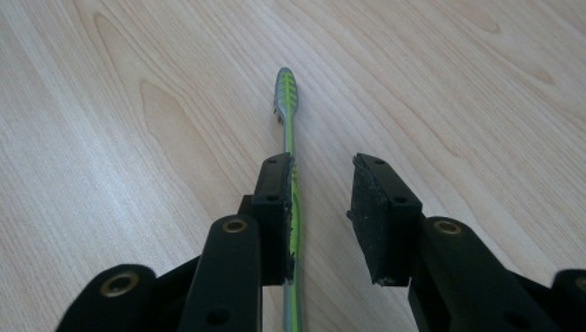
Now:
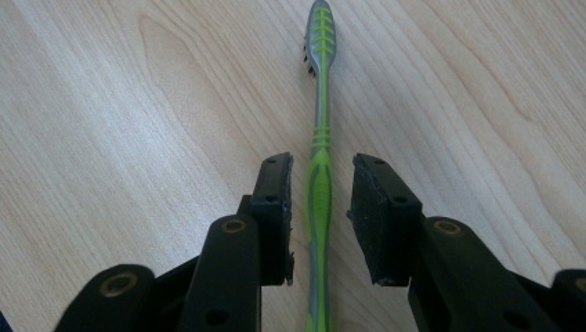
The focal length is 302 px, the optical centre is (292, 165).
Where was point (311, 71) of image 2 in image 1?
[280, 120]
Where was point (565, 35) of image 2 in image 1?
[473, 93]
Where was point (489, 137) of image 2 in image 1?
[428, 170]
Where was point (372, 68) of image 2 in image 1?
[329, 118]
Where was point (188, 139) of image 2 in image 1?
[176, 177]
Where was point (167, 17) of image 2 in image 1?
[164, 81]
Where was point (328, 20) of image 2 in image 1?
[291, 81]
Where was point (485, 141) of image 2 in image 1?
[425, 173]
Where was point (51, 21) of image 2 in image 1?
[67, 85]
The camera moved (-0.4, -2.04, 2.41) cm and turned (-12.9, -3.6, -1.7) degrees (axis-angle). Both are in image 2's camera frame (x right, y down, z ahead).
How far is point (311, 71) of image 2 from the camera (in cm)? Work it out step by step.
Match in image 1: (280, 120)
Lens distortion: small
Without the rotation = (280, 120) rotated by (12.9, 3.6, 1.7) degrees = (301, 47)
Disparity in y = 47 - 71 = -24 px
Pixels from centre = 47 - 165 = -118 px
Depth = (focal length · move down - pixels from centre · move ahead) / disparity = (302 · (-2.04) - (-118) · 2.41) / (-24) = (-616.08 - (-284.38)) / (-24) = -331.7 / (-24) = 13.8 cm
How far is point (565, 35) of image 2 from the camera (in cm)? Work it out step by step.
Match in image 1: (473, 93)
Lens distortion: small
Without the rotation = (473, 93) rotated by (12.9, 3.6, 1.7) degrees = (520, 17)
Disparity in x = 520 - 565 = -45 px
Pixels from centre = 520 - 292 = 228 px
Depth = (focal length · move right - pixels from centre · move ahead) / disparity = (302 · (-0.4) - 228 · 2.41) / (-45) = (-120.8 - 549.48) / (-45) = -670.28 / (-45) = 14.9 cm
